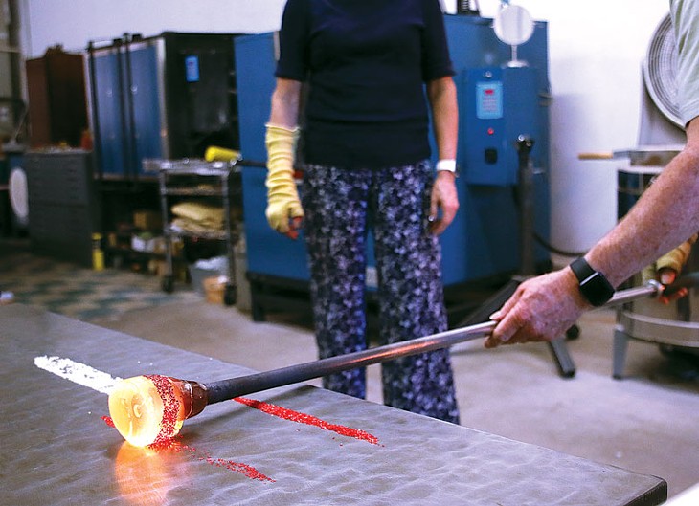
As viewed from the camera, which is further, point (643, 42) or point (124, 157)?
point (124, 157)

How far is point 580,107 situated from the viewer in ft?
12.5

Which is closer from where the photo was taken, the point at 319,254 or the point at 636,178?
the point at 319,254

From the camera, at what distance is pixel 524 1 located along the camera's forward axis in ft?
13.0

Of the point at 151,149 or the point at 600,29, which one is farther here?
the point at 151,149

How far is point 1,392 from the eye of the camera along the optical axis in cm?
101

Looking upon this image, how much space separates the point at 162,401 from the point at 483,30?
296 cm

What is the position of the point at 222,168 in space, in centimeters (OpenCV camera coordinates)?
(-70, -46, 429)

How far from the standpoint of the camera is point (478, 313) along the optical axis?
298cm

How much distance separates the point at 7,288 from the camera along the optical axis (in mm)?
5270

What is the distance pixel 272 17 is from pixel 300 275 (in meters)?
2.21

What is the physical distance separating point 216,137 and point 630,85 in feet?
8.54

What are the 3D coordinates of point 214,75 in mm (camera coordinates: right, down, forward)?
(-824, -1083, 4758)

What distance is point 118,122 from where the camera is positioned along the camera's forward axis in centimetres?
568

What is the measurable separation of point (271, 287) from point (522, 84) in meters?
1.58

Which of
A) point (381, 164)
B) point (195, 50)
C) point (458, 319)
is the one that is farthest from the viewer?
point (195, 50)

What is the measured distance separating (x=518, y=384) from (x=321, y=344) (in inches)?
46.3

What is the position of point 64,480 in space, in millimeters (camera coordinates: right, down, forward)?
(-273, 218, 749)

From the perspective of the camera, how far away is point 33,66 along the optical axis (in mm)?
6785

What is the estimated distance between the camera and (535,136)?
3541 millimetres

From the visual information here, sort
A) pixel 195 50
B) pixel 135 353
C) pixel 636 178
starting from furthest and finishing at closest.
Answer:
pixel 195 50, pixel 636 178, pixel 135 353

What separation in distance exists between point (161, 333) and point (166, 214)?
3.78ft

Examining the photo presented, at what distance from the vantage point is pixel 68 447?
83cm
